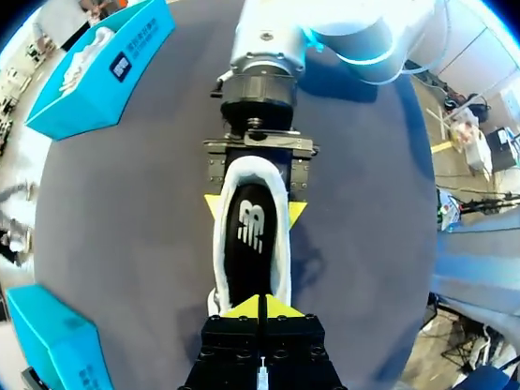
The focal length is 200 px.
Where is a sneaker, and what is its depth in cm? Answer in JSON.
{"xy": [251, 230], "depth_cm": 23.0}
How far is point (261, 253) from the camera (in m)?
0.229
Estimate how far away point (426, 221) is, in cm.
27.3
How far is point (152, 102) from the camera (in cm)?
28.6
